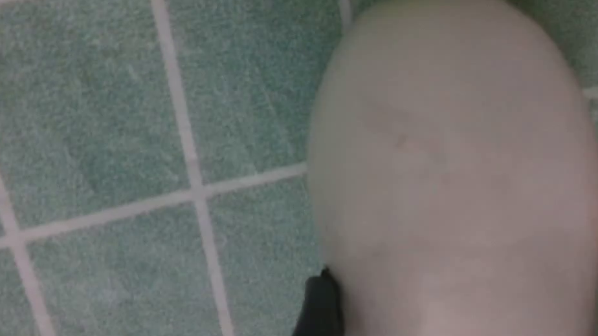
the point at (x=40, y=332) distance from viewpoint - 13cm
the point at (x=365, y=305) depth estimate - 11cm
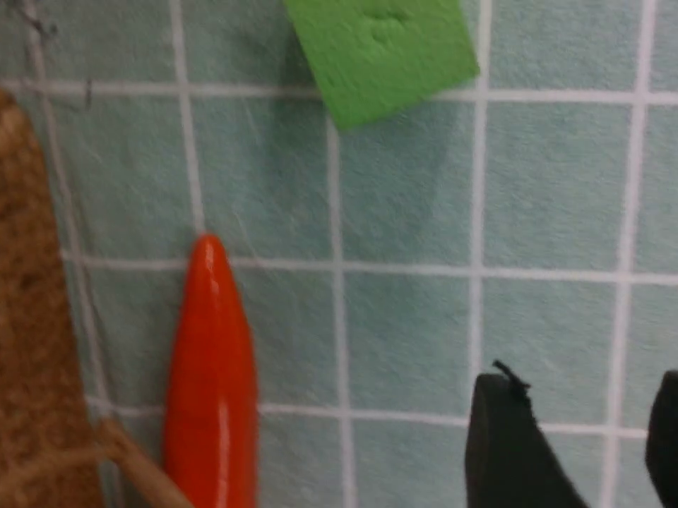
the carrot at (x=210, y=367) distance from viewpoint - 18cm
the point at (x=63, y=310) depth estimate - 20cm
